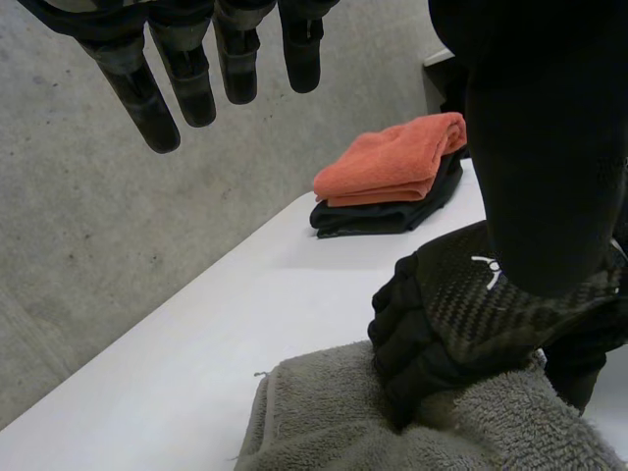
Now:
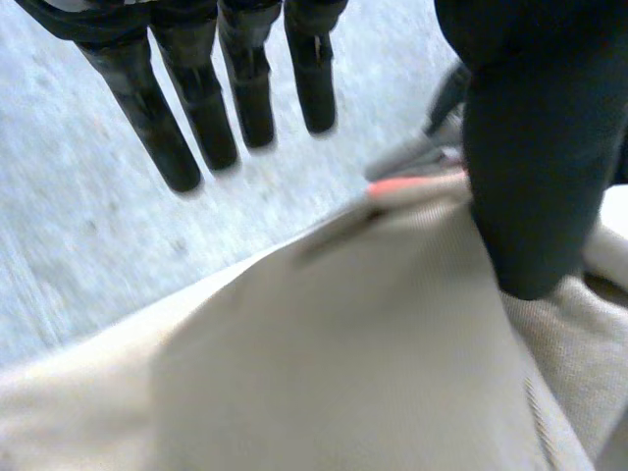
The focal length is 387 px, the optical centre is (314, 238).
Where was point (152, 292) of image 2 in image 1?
[140, 307]
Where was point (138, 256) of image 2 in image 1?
[121, 277]
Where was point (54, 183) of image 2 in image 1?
[28, 227]
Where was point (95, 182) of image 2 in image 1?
[66, 217]
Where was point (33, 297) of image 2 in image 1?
[34, 335]
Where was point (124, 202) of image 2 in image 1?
[96, 230]
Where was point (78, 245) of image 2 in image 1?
[63, 279]
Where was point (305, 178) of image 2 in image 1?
[258, 171]
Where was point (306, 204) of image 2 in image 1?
[262, 194]
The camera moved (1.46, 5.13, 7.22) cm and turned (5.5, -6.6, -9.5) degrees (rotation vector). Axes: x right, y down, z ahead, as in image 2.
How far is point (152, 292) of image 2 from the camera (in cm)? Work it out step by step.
In image 1: (140, 307)
Lens distortion: small
With the camera's turn undone = (140, 307) rotated by (-5.5, 6.6, 9.5) degrees = (177, 316)
Shift in x = 177 − 152 = 25 px
Pixels from centre = 177 − 314 = -137 px
Depth = (focal length × move right − pixels from centre × move ahead) / shift = (387 × 1.46 − (-137) × 7.22) / 25 = (565.02 − (-989.14)) / 25 = 1554.16 / 25 = 62.2 cm
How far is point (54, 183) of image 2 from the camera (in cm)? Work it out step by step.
In image 1: (28, 227)
Lens distortion: small
With the camera's turn undone = (28, 227) rotated by (-5.5, 6.6, 9.5) degrees = (95, 223)
Shift in x = 95 − 54 = 41 px
Pixels from centre = 95 − 314 = -219 px
Depth = (focal length × move right − pixels from centre × move ahead) / shift = (387 × 1.46 − (-219) × 7.22) / 41 = (565.02 − (-1581.18)) / 41 = 2146.2 / 41 = 52.3 cm
